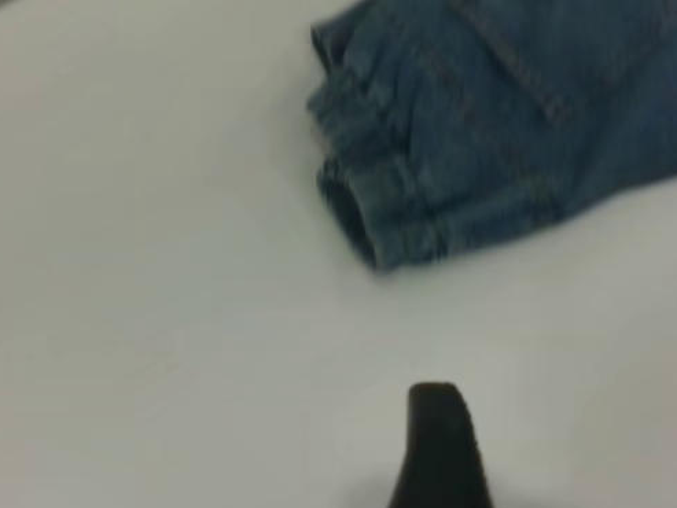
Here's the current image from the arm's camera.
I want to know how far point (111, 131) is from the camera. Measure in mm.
Point (111, 131) sits about 610 mm away.
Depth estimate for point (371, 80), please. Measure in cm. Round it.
Around 56 cm.
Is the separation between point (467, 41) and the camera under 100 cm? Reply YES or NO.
YES
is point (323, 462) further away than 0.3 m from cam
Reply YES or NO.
YES
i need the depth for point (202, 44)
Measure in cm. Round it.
It's roughly 62 cm from the lens.
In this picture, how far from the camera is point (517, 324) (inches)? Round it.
The camera is 21 in from point (517, 324).
